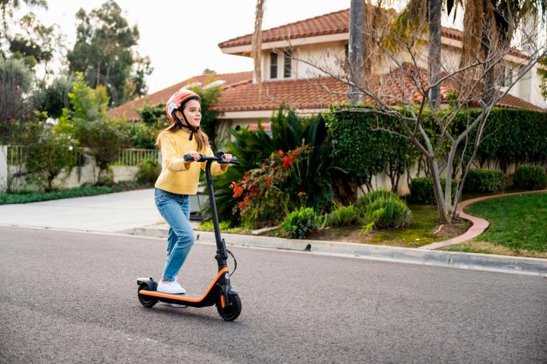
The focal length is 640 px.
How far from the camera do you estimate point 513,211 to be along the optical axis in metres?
12.6

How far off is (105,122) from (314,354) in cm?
2049

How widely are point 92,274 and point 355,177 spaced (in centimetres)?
696

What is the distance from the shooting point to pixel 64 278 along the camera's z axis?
7.38 meters

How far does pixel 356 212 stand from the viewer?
1222cm

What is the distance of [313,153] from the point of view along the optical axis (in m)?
12.8

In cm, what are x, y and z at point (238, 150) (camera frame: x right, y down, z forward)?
(-72, -64, 1313)

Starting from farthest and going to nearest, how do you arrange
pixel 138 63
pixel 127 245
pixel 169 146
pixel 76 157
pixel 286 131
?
pixel 138 63
pixel 76 157
pixel 286 131
pixel 127 245
pixel 169 146

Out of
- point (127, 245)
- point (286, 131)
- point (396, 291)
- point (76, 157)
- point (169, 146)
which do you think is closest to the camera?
point (169, 146)

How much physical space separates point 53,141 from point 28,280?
14.5 metres

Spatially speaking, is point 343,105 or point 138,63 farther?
point 138,63

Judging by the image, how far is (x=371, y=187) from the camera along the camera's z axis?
13656mm

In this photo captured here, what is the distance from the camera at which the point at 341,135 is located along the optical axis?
13148mm

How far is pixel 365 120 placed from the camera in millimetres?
13125

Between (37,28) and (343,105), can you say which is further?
(37,28)

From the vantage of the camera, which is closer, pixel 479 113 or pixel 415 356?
pixel 415 356

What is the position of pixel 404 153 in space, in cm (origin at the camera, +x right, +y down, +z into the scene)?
(296, -64, 1438)

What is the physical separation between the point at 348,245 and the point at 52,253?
4.60 meters

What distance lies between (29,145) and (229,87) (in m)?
8.98

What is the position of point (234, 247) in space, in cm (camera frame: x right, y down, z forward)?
(-67, 112, 1097)

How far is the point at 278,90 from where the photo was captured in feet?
76.8

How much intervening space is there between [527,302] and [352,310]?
74.5 inches

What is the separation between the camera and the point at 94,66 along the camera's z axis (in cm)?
5834
